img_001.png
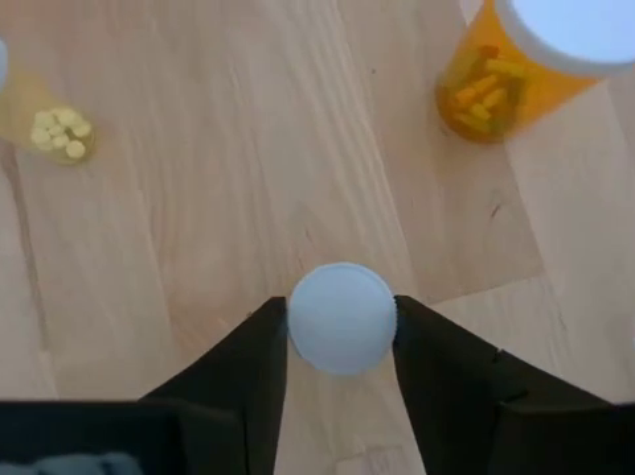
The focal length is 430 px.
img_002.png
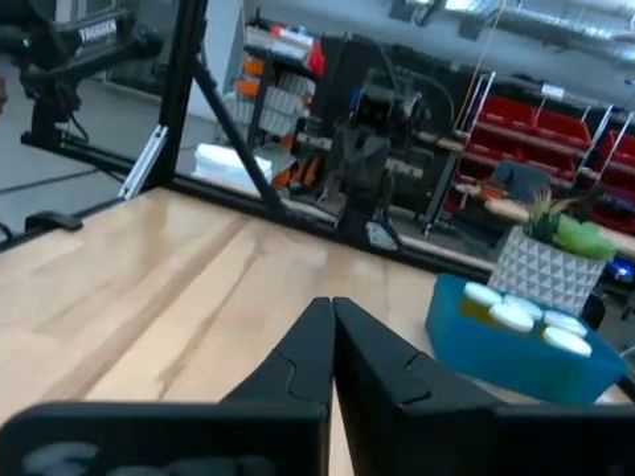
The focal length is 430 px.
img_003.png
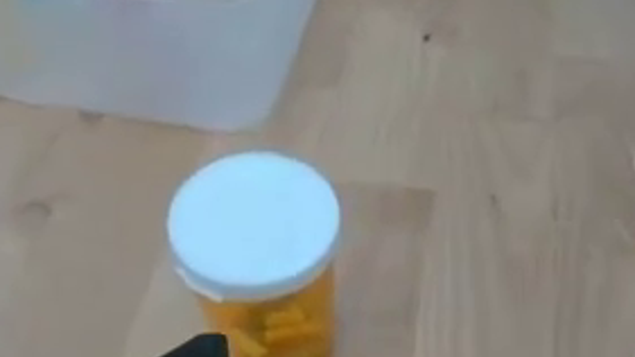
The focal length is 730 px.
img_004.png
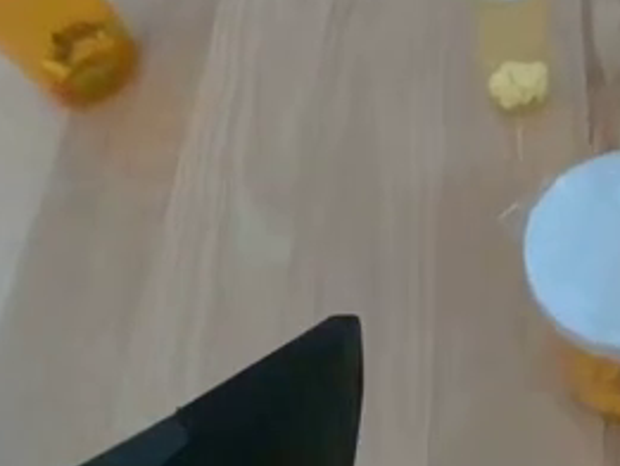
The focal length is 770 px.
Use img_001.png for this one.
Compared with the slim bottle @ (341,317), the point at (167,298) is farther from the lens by 2.3 inches.
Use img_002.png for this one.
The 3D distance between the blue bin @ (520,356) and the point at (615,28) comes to 199.1 inches.
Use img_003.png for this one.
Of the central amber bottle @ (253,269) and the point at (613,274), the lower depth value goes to the central amber bottle @ (253,269).
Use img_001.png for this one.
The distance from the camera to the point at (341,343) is 3.9 inches.
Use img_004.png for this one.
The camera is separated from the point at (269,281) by 9.6 inches.
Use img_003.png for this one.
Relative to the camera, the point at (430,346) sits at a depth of 9.3 inches.
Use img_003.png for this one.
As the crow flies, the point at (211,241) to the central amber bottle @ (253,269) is 0.6 inches.
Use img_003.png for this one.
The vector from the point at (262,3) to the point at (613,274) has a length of 6.1 inches.
